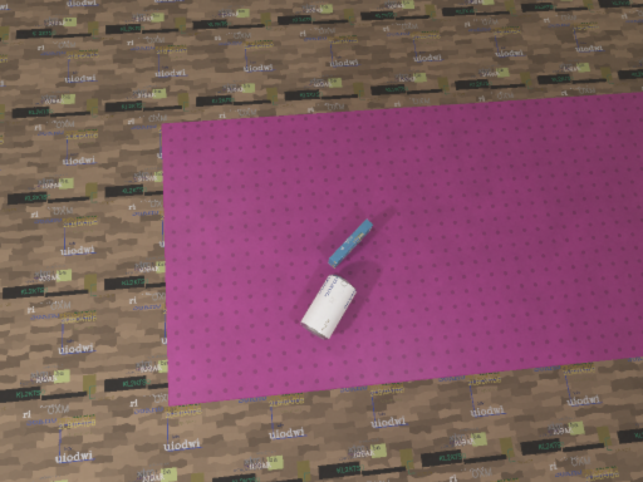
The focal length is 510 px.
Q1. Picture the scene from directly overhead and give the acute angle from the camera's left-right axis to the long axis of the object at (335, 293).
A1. Approximately 59°

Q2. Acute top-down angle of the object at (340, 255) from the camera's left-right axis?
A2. Approximately 47°

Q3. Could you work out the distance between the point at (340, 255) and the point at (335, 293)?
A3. Approximately 3.3 inches

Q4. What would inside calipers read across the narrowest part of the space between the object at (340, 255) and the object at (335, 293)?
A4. Approximately 0.8 inches

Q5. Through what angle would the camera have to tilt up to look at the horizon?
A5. Approximately 75°

